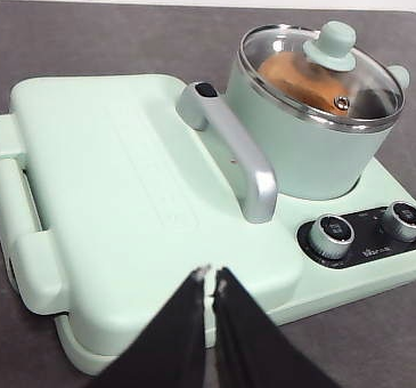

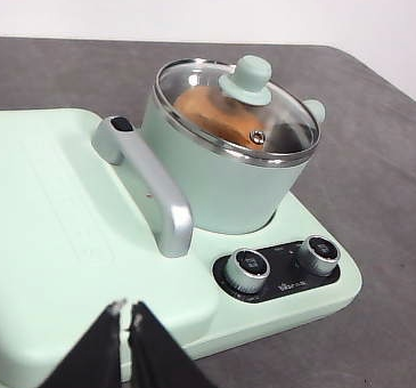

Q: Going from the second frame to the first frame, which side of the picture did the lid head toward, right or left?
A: right
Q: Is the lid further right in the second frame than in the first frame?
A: no
